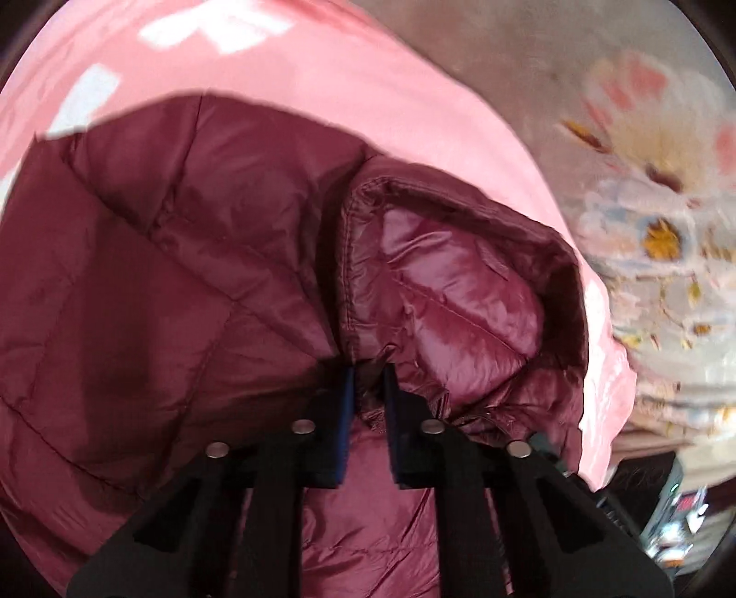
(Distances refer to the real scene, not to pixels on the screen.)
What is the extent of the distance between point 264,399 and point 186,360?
1.36 inches

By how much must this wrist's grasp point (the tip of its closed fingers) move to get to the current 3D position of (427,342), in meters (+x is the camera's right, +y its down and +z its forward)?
(0.031, -0.012, 0.013)

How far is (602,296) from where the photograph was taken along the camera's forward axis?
0.362 meters

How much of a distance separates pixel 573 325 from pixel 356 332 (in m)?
0.179

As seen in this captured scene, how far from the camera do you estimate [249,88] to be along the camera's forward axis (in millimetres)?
119

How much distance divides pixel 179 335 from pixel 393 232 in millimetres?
106

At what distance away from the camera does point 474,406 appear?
16.2 cm

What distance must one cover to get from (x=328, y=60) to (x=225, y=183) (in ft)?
0.436

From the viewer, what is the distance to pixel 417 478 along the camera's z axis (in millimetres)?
66

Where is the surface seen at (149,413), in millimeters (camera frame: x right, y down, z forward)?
(-82, 43, 76)

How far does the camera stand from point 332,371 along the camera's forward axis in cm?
11.9

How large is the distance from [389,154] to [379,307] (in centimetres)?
9.7

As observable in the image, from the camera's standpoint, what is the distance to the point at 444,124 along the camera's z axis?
17.9 centimetres

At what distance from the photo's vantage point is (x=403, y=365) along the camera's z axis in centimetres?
13.5

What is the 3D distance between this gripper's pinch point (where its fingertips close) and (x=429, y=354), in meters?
0.036

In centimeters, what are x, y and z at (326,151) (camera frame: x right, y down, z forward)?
(-1.9, -6.7, 11.6)

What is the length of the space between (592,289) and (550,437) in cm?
32.4

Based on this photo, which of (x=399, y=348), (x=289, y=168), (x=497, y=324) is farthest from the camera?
(x=497, y=324)

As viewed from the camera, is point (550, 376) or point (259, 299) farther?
point (550, 376)

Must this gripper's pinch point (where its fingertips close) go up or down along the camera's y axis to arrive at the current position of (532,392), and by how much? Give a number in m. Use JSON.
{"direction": "down", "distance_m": 0.032}

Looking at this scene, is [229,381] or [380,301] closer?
[229,381]

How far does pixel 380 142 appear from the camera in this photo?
153mm

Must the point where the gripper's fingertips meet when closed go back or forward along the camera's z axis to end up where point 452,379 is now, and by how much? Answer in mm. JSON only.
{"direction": "forward", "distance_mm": 21}

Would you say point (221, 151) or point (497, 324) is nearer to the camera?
point (221, 151)

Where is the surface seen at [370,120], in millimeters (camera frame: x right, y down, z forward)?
(2, -111, 152)

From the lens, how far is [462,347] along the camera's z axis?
153mm

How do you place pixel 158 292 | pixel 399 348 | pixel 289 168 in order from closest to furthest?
pixel 158 292, pixel 289 168, pixel 399 348
